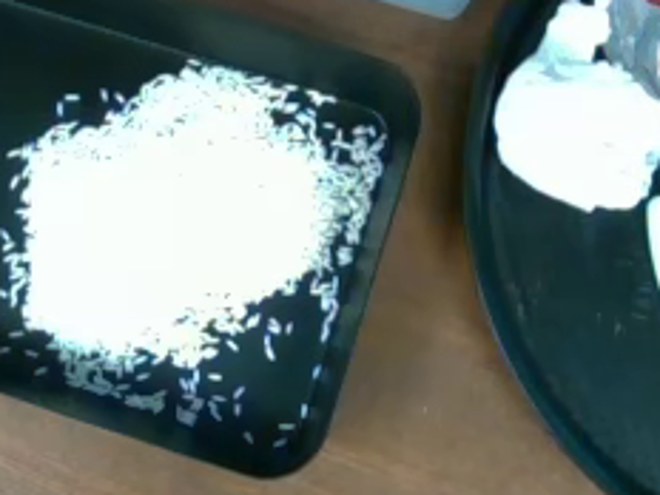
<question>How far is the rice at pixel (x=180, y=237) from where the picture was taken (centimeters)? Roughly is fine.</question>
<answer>About 43 centimeters</answer>
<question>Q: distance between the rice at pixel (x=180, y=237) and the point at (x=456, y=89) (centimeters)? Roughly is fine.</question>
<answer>About 15 centimeters</answer>
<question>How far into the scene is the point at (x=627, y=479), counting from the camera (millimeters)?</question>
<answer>About 415 millimeters</answer>
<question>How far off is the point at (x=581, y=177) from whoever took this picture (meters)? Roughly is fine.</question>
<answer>About 0.41 meters</answer>
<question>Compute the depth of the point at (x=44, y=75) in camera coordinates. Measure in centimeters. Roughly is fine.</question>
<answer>About 44 centimeters</answer>
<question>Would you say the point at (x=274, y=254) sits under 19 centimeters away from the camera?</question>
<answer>Nope</answer>
